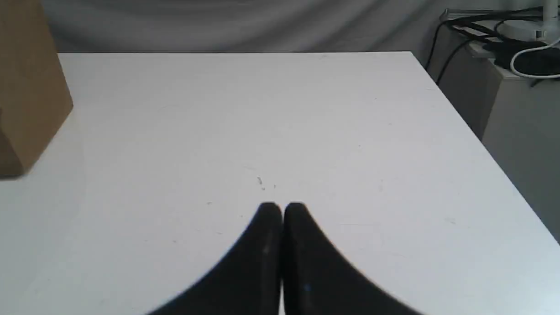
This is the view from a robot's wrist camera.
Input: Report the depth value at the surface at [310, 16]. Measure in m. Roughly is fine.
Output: 1.03
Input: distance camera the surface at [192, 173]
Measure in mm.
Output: 394
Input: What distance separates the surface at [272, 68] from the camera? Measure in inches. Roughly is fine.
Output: 23
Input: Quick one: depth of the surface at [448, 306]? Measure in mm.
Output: 288
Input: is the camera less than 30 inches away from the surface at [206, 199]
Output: Yes
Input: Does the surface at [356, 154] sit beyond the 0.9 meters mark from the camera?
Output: No
